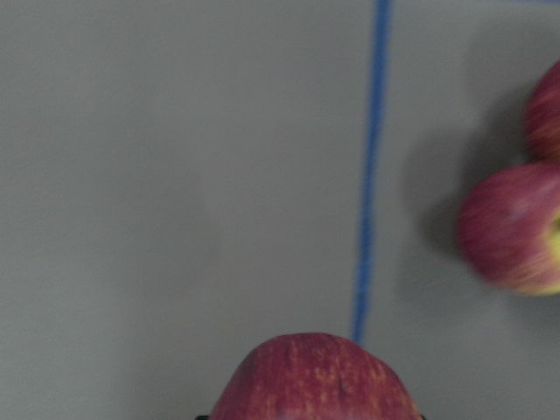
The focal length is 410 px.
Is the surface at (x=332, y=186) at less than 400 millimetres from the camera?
Yes.

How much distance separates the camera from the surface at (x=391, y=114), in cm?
24.8

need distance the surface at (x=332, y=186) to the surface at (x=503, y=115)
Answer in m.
0.118

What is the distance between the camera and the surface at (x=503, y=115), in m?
0.255

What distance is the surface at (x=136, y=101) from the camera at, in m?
0.232

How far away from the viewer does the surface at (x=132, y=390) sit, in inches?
9.8

